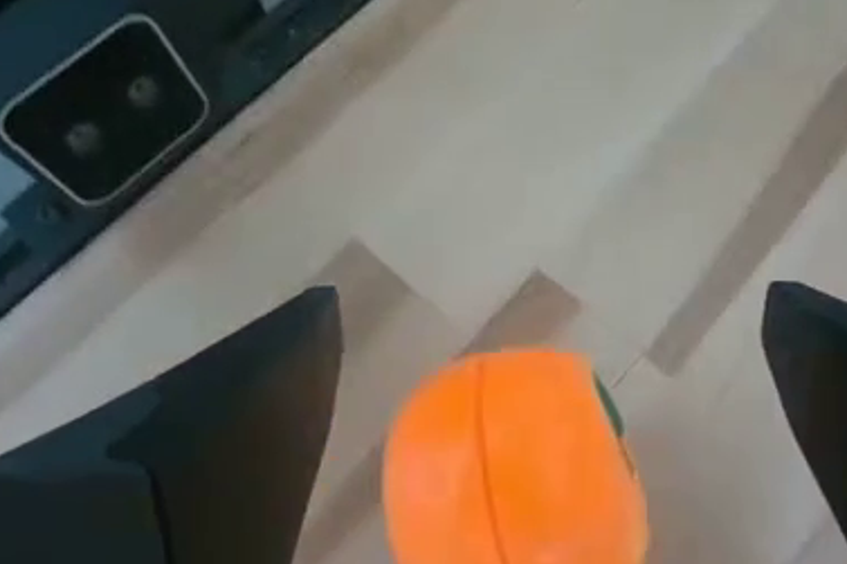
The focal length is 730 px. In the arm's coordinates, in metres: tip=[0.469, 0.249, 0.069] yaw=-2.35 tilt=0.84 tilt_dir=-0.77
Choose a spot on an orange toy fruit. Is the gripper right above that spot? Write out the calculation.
Orange toy fruit: at (511, 461)
Going straight down, the gripper lands at: (542, 373)
Offset right in the picture ≈ -0.006 m
Offset up in the picture ≈ -0.018 m
Picture right, in the arm's axes = (cos(yaw), sin(yaw)) = (cos(-2.35), sin(-2.35)) = (-0.703, -0.711)
Picture up, in the arm's axes = (-sin(yaw), cos(yaw)) = (0.711, -0.703)
Move = offset right * picture right + offset up * picture up = -0.006 * (-0.703, -0.711) + (-0.018) * (0.711, -0.703) = (-0.009, 0.017) m
Goal = tip + move = (0.469, 0.249) + (-0.009, 0.017) = (0.460, 0.266) m
Distance to move = sqrt((-0.009)^2 + 0.017^2) = 0.019 m
Lined up (within 0.02 m)? 0.019 < 0.02, so yes
